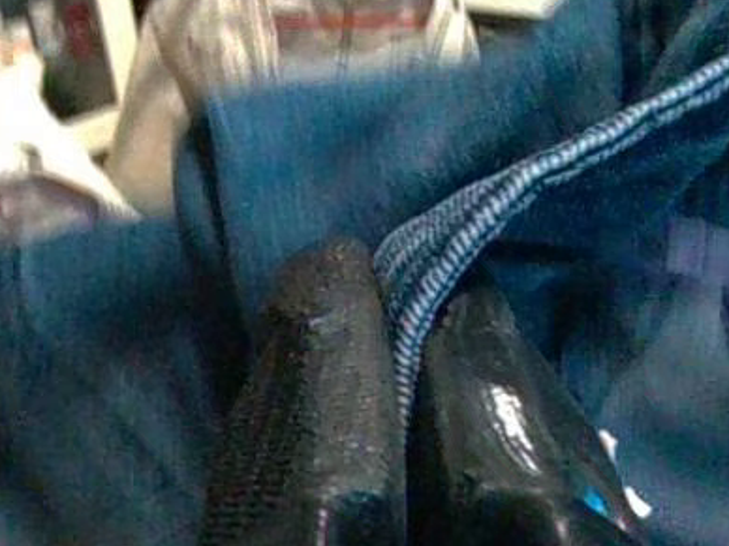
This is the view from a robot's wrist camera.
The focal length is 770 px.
The distance between the lens and point (288, 321) is 0.071 m.
Along the camera's viewing axis, point (451, 543) is 0.064 m out.
Point (188, 59) has a depth from the camera of 0.791 m.
The z-distance from the camera to point (160, 44) is 0.805 m.
With point (342, 167) set to zero depth, point (177, 77) sits at 0.702 m.
In this image, the depth of point (215, 197) is roughly 0.110 m.
The segment joining point (451, 543) and point (177, 77) has a length of 0.810 m.
In the real scene, point (342, 167) and point (160, 44) are separated by 0.766 m, point to point.
